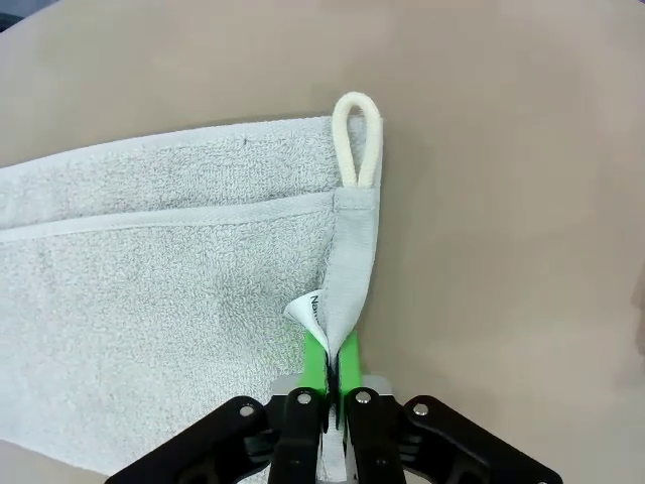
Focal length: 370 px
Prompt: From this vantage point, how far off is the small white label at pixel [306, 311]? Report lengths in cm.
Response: 13.4 cm

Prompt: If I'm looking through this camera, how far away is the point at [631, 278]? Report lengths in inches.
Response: 5.8 in

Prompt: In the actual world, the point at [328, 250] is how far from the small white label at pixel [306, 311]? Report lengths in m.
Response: 0.027 m

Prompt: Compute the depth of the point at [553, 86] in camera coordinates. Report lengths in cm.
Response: 13.3 cm

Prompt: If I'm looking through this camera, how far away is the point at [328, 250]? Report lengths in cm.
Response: 14.6 cm

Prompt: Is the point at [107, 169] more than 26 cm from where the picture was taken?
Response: no

